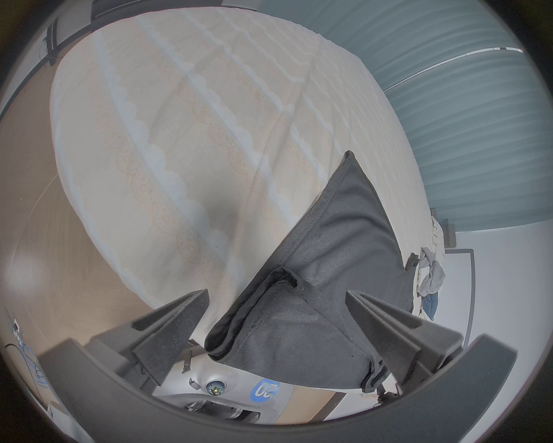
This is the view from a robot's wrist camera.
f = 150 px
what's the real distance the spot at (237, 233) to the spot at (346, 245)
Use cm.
14.4
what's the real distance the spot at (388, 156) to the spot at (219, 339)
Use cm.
55.2
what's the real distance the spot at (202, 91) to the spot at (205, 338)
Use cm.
22.8
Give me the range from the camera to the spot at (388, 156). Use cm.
36.1
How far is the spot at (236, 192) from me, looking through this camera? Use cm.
12.4
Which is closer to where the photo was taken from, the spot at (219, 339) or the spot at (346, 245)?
spot at (219, 339)
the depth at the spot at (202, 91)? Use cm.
11.1
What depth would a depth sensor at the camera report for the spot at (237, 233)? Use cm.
12.1
